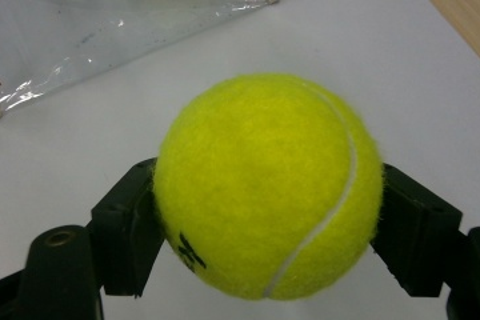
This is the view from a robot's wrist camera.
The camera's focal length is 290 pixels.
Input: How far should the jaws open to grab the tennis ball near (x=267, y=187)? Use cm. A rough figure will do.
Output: Something like 6 centimetres.
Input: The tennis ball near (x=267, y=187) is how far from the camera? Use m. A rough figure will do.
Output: Roughly 0.06 metres.
